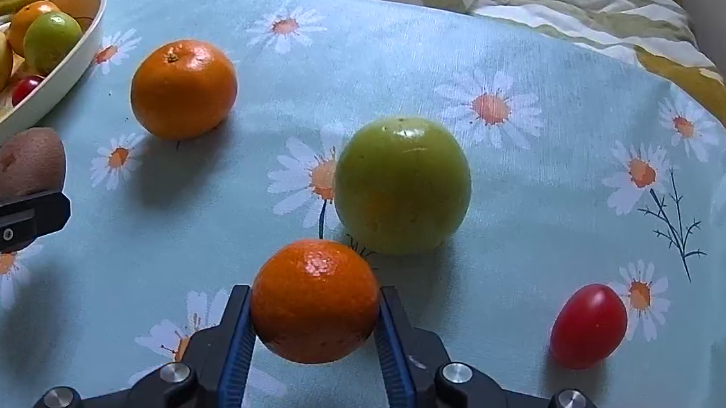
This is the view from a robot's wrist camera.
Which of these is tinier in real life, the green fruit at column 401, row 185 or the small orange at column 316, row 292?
the small orange
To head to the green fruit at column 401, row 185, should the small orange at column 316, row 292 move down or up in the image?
up
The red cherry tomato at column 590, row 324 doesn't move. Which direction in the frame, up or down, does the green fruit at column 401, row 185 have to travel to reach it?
down
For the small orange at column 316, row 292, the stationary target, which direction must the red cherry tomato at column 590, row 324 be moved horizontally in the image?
left
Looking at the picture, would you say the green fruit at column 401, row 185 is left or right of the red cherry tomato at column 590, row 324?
left
